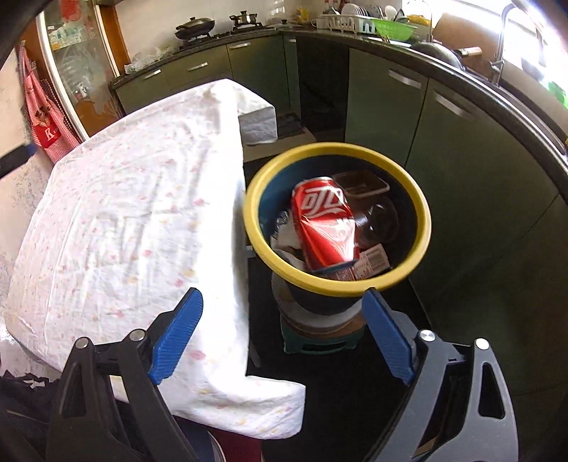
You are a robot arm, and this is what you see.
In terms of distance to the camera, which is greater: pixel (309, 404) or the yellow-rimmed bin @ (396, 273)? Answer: Pixel (309, 404).
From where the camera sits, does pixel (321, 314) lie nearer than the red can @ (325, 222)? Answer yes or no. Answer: No.
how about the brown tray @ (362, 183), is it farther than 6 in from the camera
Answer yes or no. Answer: Yes.
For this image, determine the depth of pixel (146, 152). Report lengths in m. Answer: 0.290 m.
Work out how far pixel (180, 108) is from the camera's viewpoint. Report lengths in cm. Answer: 36.7 cm.
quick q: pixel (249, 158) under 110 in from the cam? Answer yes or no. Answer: Yes.
